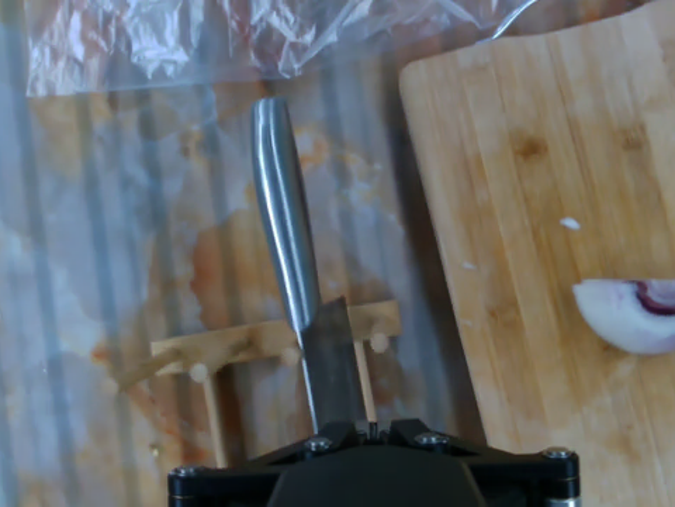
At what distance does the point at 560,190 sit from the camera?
0.385 metres

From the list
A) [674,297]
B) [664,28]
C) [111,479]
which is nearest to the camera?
[674,297]

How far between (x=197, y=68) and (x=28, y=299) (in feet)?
0.612

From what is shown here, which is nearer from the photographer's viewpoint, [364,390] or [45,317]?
[364,390]

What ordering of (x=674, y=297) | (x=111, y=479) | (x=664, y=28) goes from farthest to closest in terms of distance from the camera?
(x=111, y=479) > (x=664, y=28) > (x=674, y=297)

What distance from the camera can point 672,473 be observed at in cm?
37.8

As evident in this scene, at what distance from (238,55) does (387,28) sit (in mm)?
98

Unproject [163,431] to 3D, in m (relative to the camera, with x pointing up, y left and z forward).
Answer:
(-0.116, 0.113, 0.423)

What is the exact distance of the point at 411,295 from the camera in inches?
16.16

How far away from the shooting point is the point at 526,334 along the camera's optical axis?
38.6 cm

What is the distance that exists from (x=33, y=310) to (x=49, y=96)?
14.0cm

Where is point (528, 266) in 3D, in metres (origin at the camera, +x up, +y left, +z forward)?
(-0.008, -0.118, 0.386)

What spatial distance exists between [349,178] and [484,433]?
183 mm

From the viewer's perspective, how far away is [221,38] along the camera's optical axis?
419mm

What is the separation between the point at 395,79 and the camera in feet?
1.351

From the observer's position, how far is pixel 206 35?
1.377 feet

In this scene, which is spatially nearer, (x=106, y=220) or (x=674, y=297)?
(x=674, y=297)

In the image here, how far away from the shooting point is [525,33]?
40.1 centimetres

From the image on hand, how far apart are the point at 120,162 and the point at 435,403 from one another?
0.258 meters

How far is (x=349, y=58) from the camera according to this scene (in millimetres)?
407

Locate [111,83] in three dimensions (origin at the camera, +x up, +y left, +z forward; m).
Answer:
(0.110, 0.146, 0.426)

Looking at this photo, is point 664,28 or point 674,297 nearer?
point 674,297

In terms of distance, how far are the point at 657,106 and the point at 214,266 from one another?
296 mm
